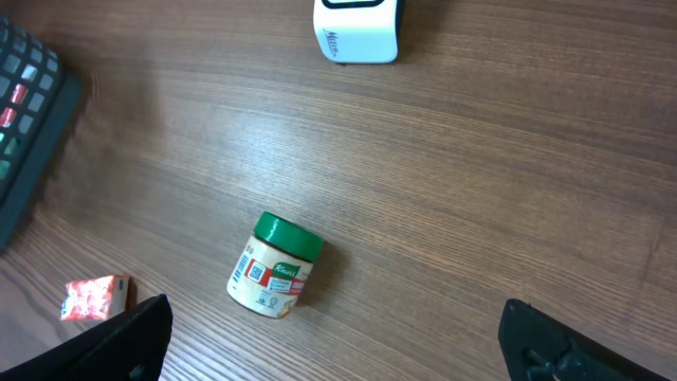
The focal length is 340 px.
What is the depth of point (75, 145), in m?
0.524
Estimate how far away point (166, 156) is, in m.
0.460
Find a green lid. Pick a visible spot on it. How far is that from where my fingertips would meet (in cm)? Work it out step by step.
Where the fingertips would meet: pixel (334, 315), depth ≈ 9.5 cm
Green lid: pixel (276, 231), depth ≈ 30.3 cm
Ahead = object depth − fingertip depth = 30.3 − 9.5 = 20.8 cm
Right of the fingertips ≈ -5.2 cm
Down from the fingertips ≈ 0.2 cm
Total distance = √(ahead² + right² + down²) = √(20.8² + (-5.2)² + 0.2²) = 21.4 cm
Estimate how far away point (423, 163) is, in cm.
34.9
